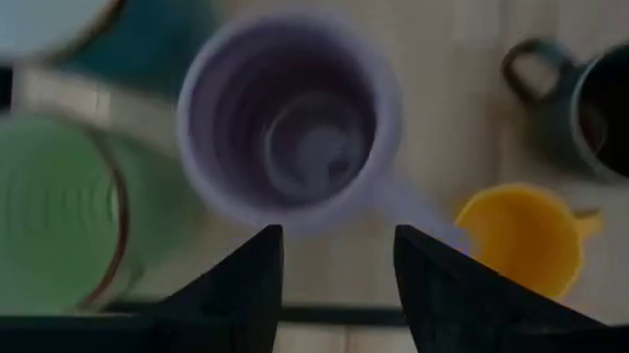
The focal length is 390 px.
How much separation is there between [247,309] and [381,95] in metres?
0.094

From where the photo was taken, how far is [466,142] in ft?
1.222

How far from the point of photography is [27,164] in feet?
0.544

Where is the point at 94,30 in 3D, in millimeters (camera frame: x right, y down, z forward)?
(-80, -53, 140)

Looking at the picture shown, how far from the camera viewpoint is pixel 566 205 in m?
0.360

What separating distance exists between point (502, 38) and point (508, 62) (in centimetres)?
8.0

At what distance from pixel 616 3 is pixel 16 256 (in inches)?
19.18

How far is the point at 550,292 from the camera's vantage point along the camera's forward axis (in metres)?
0.273

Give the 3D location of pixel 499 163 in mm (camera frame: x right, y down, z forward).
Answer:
(173, -12, 368)

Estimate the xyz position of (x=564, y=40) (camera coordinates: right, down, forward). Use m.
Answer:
(0.232, -0.126, 0.365)

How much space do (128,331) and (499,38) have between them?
41.4cm

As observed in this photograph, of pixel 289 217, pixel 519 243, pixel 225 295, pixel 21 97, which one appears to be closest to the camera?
pixel 225 295

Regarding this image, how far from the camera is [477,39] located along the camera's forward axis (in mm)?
374

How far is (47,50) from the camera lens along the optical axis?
13.8 cm

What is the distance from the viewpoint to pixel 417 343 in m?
0.091

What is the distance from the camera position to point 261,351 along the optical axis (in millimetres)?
78

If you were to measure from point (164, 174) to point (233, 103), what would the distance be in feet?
0.161

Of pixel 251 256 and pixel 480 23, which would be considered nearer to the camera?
pixel 251 256

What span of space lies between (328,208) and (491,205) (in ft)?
0.764

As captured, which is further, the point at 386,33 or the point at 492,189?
the point at 386,33

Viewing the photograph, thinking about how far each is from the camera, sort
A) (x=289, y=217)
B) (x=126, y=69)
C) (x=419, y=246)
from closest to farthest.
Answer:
(x=419, y=246)
(x=289, y=217)
(x=126, y=69)

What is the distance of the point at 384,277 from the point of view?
1.238ft

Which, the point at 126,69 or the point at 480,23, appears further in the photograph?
the point at 480,23
